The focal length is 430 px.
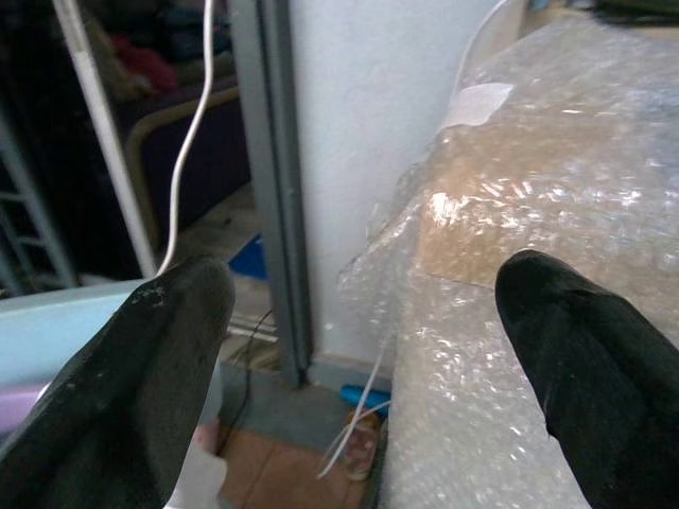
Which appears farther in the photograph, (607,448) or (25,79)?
(25,79)

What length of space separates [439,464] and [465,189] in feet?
0.482

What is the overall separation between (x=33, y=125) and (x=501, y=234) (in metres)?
1.154

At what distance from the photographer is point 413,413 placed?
225mm

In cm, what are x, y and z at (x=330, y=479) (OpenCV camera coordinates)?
(-2.4, 47.4, 90.2)

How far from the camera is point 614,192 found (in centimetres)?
16.2

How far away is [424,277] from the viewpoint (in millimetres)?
194

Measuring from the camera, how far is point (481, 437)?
206 millimetres

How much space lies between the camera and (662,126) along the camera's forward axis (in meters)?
0.174

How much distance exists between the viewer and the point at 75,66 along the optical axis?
92.8cm

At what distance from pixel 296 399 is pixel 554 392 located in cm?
102.9

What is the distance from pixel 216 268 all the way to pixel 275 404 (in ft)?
3.335

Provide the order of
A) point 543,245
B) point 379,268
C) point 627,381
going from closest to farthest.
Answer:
1. point 627,381
2. point 543,245
3. point 379,268

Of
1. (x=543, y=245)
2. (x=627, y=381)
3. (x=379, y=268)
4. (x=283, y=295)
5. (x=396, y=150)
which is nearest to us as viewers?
(x=627, y=381)

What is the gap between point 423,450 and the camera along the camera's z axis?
231 mm

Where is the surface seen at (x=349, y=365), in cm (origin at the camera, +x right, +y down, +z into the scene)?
(1.8, 25.5, 99.4)

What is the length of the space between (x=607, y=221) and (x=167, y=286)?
154mm

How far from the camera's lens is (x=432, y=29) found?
60.9cm

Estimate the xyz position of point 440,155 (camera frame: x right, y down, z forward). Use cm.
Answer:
(4.6, -4.7, 20.1)

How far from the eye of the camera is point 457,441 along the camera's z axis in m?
0.215

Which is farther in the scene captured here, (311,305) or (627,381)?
(311,305)

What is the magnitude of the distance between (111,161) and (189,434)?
111.6 cm

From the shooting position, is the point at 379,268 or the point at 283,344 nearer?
the point at 379,268
